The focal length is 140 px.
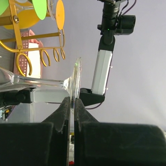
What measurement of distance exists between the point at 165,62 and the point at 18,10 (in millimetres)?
875

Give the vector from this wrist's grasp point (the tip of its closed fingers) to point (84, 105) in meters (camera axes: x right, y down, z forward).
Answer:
(0.020, 0.080, 0.425)

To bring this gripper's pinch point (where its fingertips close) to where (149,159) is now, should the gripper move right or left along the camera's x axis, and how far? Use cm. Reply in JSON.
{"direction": "right", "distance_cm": 2.7}

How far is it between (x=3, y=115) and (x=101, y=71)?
501mm

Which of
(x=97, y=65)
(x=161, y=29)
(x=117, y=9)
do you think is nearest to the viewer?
(x=117, y=9)

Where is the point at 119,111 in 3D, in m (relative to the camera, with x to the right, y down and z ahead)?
(0.240, 0.190, 0.903)

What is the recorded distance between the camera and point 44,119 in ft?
3.094

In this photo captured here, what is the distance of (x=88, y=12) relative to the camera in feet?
2.958

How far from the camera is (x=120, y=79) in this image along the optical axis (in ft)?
2.951

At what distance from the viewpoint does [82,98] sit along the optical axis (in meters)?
0.566

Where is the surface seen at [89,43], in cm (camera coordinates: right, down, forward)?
(4.6, -26.2, 91.0)

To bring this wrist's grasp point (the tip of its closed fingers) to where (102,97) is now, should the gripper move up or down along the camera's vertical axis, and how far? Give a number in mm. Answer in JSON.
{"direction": "down", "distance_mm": 43}

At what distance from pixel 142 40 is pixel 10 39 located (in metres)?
0.782

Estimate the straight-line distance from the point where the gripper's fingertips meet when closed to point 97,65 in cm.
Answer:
41.7

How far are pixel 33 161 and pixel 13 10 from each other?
188mm

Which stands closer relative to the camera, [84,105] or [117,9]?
[117,9]

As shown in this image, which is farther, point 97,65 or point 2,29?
point 2,29

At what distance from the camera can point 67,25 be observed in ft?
2.993

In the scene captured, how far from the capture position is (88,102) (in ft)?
1.869

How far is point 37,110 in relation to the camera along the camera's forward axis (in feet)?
3.101

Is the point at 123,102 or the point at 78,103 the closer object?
the point at 78,103

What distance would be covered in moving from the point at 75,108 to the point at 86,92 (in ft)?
1.570

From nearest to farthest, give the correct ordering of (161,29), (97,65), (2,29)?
(97,65) → (2,29) → (161,29)

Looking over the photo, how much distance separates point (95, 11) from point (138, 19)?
278 millimetres

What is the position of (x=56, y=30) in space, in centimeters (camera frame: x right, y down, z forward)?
(-18.0, -36.0, 91.8)

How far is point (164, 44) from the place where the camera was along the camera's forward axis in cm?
87.4

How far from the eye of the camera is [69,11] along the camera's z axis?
35.76 inches
